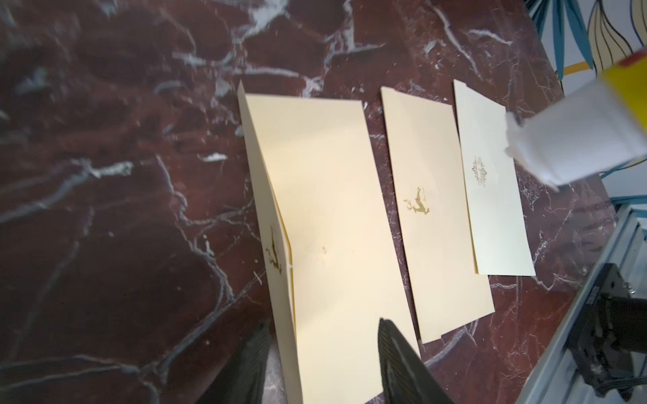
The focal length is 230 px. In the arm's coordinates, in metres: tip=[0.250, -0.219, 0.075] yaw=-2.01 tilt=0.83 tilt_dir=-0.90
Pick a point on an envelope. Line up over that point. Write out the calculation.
Envelope: pixel (315, 182)
Going straight down, the gripper lands at: (289, 310)
Gap right in the image: about 0.023 m
Gap up in the image: about 0.083 m
Image right, in the arm's axes = (cos(yaw), sin(yaw)) = (cos(-2.01), sin(-2.01)) = (-0.425, -0.905)
Image up, in the arm's axes = (-sin(yaw), cos(yaw)) = (0.905, -0.425)
Move = gap right * image right + gap up * image up = 0.023 * (-0.425, -0.905) + 0.083 * (0.905, -0.425) = (0.065, -0.056) m
Target = tip + move = (0.250, -0.219) + (0.065, -0.056) = (0.315, -0.275) m
Distance to move = sqrt(0.065^2 + (-0.056)^2) = 0.086 m
Lined up already (within 0.02 m)? 0.086 >= 0.02, so no
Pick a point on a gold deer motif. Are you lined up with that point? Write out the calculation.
Gold deer motif: pixel (419, 208)
Going straight down, the gripper lands at: (289, 310)
Gap right in the image: about 0.130 m
Gap up in the image: about 0.074 m
Image right, in the arm's axes = (cos(yaw), sin(yaw)) = (cos(-2.01), sin(-2.01)) = (-0.425, -0.905)
Image up, in the arm's axes = (-sin(yaw), cos(yaw)) = (0.905, -0.425)
Move = gap right * image right + gap up * image up = 0.130 * (-0.425, -0.905) + 0.074 * (0.905, -0.425) = (0.012, -0.149) m
Target = tip + move = (0.250, -0.219) + (0.012, -0.149) = (0.262, -0.368) m
Distance to move = sqrt(0.012^2 + (-0.149)^2) = 0.149 m
Lined up (within 0.02 m)? 0.149 >= 0.02, so no
